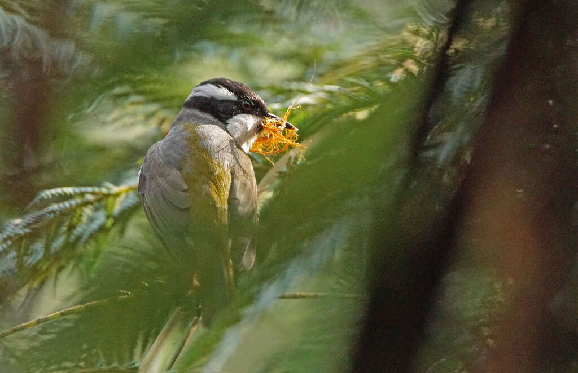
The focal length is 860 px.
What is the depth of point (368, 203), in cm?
26.0
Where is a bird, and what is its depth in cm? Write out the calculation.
Location: (208, 187)
Opposite edges: (204, 324), (216, 78)
Span in pixels = sqrt((216 - 204)^2 + (324 - 78)^2) = 246 px
Real span ≈ 12.0 cm
Distance = focal length * real span / span in pixels = 860 * 12.0 / 246 = 42.0 cm
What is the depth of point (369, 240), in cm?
26.2
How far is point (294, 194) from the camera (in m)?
0.252
